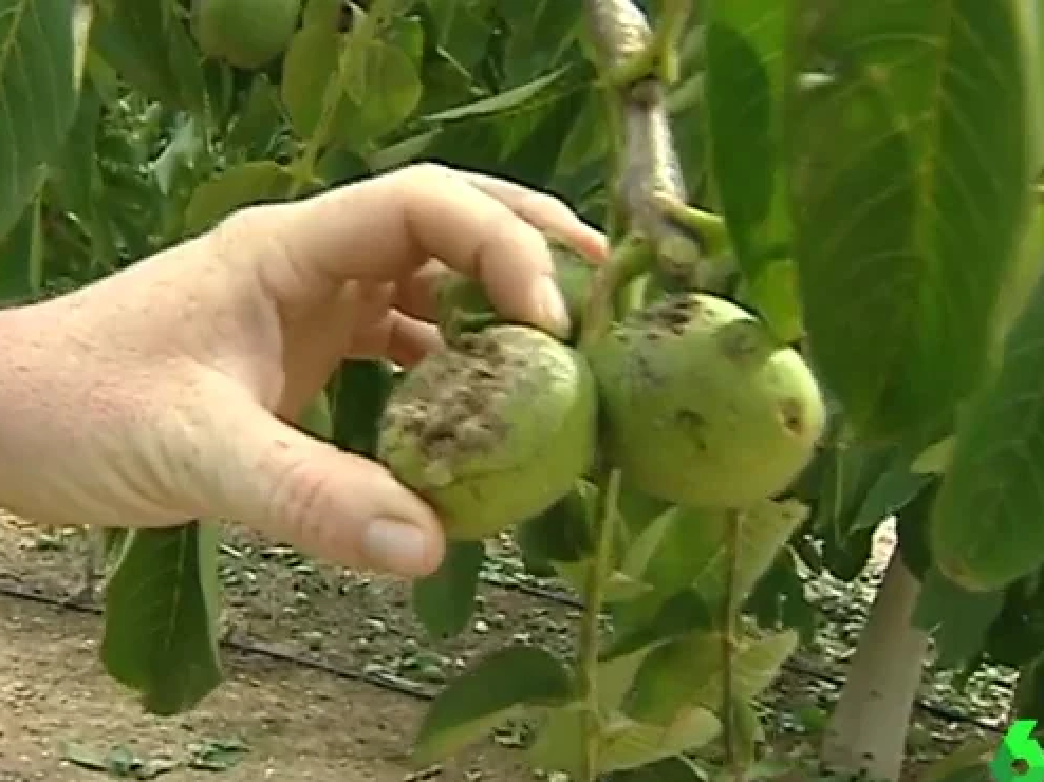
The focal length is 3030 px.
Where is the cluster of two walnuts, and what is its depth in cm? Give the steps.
Position in the image: (601, 402)
Edges: (381, 427), (821, 394)
Size in the image = √((821 − 381)² + (427 − 394)²) = 441 px
Actual size ≈ 9.1 cm
Depth = focal length × actual size ÷ size in the image = 3030 × 9.1 ÷ 441 = 62.5 cm
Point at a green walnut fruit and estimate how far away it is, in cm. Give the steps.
Position in the image: (704, 402)
Edges: (597, 341), (806, 463)
Size in the image = √((806 − 597)² + (463 − 341)²) = 242 px
Actual size ≈ 5.0 cm
Depth = focal length × actual size ÷ size in the image = 3030 × 5.0 ÷ 242 = 62.6 cm
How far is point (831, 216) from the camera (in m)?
0.557
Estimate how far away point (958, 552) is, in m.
0.635
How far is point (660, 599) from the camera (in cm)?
82.2
